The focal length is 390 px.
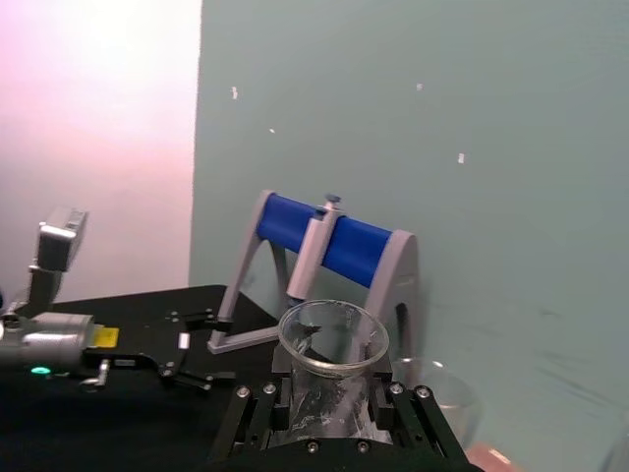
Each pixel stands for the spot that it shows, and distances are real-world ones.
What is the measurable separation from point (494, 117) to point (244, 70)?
59.4 cm

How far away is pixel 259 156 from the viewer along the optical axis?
31.94 inches

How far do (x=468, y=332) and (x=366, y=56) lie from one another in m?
0.405

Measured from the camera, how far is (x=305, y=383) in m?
0.143

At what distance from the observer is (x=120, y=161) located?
3.225 ft

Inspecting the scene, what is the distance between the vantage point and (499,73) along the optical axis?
410mm

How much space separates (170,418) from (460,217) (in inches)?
16.88

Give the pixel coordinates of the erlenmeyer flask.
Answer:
(333, 369)

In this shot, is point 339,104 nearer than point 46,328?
No

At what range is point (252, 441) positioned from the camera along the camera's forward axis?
116mm

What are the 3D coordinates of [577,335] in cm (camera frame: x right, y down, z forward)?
(25.2, 9.5, 36.4)

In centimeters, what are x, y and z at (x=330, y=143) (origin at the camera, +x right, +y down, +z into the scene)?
(3.0, -15.2, 63.3)

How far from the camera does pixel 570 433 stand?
374mm

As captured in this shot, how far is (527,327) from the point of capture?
401 millimetres

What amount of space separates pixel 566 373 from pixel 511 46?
1.098ft

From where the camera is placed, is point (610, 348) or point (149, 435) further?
point (149, 435)

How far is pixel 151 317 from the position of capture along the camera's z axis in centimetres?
71.0

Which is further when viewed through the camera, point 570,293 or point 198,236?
point 198,236
